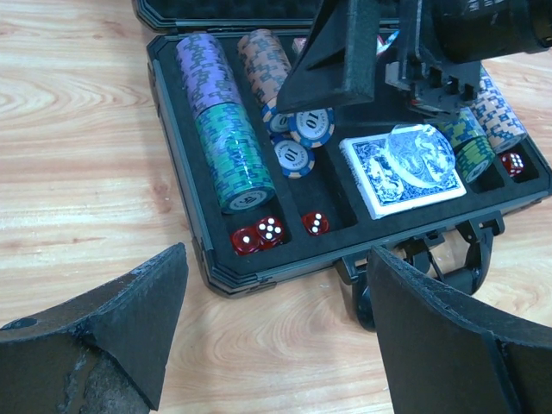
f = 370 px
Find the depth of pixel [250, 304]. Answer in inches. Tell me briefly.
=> Estimated at 10.7 inches.
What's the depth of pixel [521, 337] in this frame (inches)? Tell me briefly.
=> Roughly 2.5 inches.
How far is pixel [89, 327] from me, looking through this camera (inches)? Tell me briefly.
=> Maybe 2.8 inches.
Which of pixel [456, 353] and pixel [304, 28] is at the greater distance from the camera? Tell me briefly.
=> Probably pixel [304, 28].
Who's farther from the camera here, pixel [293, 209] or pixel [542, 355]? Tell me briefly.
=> That would be pixel [293, 209].
